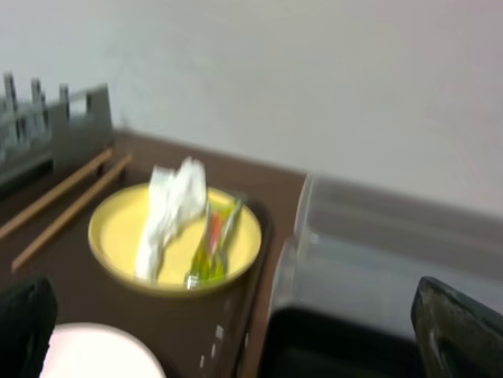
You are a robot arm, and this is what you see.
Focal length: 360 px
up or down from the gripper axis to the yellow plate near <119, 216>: Down
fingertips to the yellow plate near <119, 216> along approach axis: 29.3 cm
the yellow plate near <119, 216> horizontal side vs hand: Left
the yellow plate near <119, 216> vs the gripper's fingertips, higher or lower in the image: Higher
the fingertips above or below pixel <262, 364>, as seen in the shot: Above
